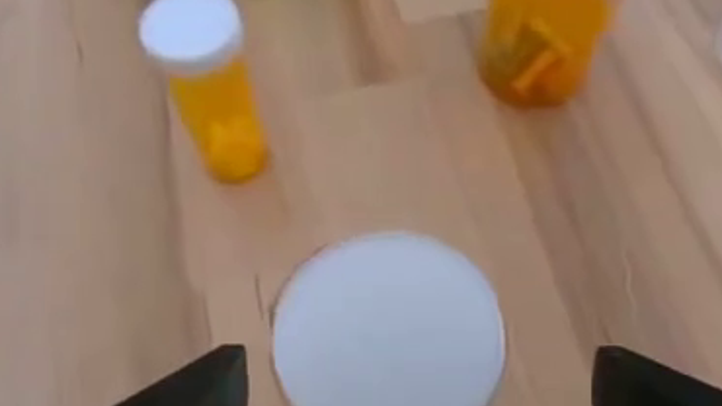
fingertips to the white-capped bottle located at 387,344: 1.3 centimeters
